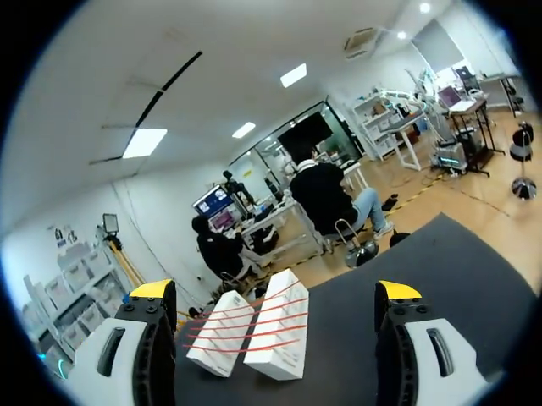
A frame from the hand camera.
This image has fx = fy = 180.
Q: Which is farther from the spot the photo was taken from, the spot at pixel (173, 247) or the blocks at (279, 339)?
A: the spot at pixel (173, 247)
Q: For the spot at pixel (364, 226) and the spot at pixel (373, 114), which is farther from the camera?
A: the spot at pixel (373, 114)
Q: Looking at this photo, what's the depth of the spot at pixel (262, 163), in meters?
A: ~5.49 m
Q: Looking at this photo, what's the depth of the spot at pixel (258, 143), in meters?
A: ~5.21 m
Q: is the spot at pixel (401, 293) nearer to camera compared to the spot at pixel (199, 216)
Answer yes or no.
A: yes
Q: Estimate the distance that separates the blocks at (279, 339) and the spot at pixel (373, 114). Answer in meters.
A: ~4.77 m
Q: Please estimate how far the spot at pixel (258, 143) lies from the spot at pixel (401, 293). Answer in meters.
A: ~5.55 m
